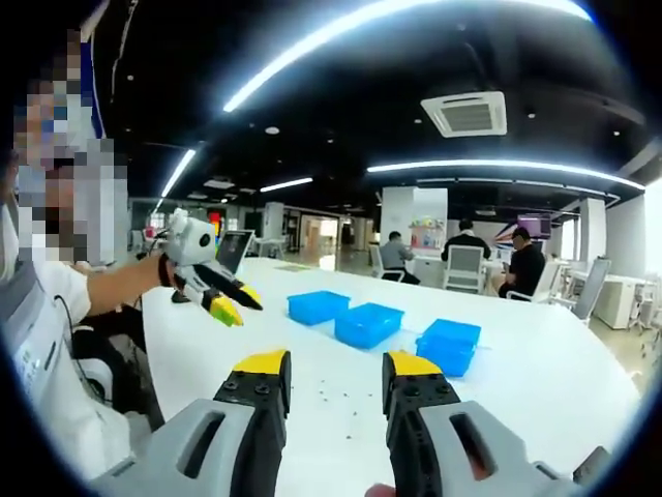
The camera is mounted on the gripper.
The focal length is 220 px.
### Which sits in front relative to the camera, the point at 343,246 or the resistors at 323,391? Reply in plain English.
Between the point at 343,246 and the resistors at 323,391, the one that comes first in depth is the resistors at 323,391.

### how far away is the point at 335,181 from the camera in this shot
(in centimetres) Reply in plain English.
The z-distance from the camera to the point at 335,181 is 480 centimetres.

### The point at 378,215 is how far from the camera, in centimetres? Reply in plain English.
The point at 378,215 has a depth from the camera of 485 centimetres.

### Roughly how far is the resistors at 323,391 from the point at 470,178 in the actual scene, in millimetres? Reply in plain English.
As the crow flies, the resistors at 323,391 to the point at 470,178 is 5235 millimetres.

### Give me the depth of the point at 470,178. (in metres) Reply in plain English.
The depth of the point at 470,178 is 4.11 metres.

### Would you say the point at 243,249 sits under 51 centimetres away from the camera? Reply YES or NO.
NO

